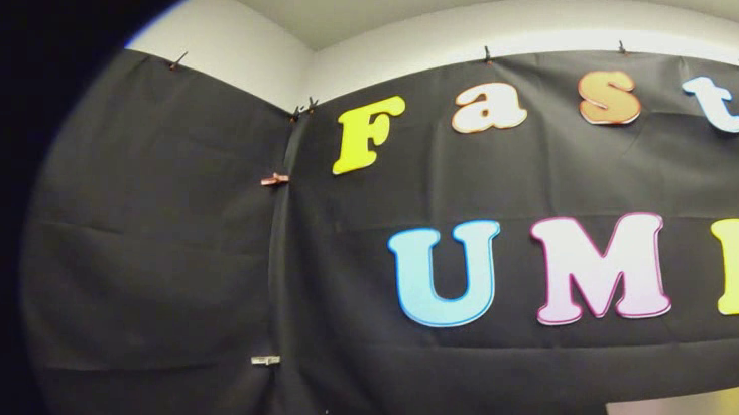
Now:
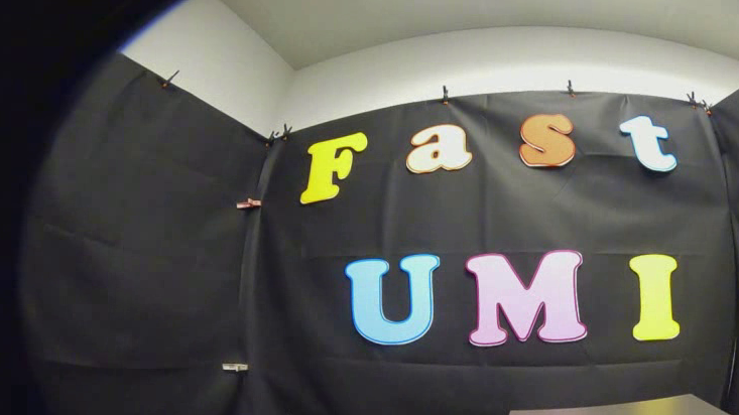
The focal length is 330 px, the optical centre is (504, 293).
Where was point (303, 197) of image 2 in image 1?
[336, 168]
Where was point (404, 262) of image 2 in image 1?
[458, 230]
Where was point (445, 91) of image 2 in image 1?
[486, 51]
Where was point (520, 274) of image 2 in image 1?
[595, 239]
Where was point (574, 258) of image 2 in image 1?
[653, 220]
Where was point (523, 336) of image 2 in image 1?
[600, 312]
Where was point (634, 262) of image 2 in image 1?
[716, 227]
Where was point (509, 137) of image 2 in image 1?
[566, 94]
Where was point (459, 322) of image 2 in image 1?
[524, 298]
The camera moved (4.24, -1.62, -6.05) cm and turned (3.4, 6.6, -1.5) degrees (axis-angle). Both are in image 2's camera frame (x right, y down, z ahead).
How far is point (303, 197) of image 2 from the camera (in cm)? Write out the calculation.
Same point in image 1: (336, 168)
Lens distortion: too large to triangulate
Depth by eye ≈ 49.3 cm
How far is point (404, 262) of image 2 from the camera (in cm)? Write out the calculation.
Same point in image 1: (458, 230)
Lens distortion: too large to triangulate
Depth by eye ≈ 46.4 cm
